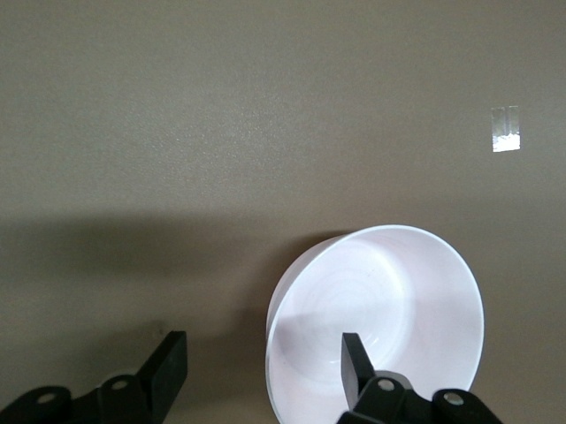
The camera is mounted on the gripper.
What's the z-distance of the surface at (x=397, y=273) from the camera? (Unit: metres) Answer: About 0.210m from the camera.
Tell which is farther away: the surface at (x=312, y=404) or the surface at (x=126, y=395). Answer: The surface at (x=312, y=404).
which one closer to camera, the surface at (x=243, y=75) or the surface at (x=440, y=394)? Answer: The surface at (x=440, y=394) is closer.
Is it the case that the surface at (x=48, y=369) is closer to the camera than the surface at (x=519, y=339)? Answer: yes
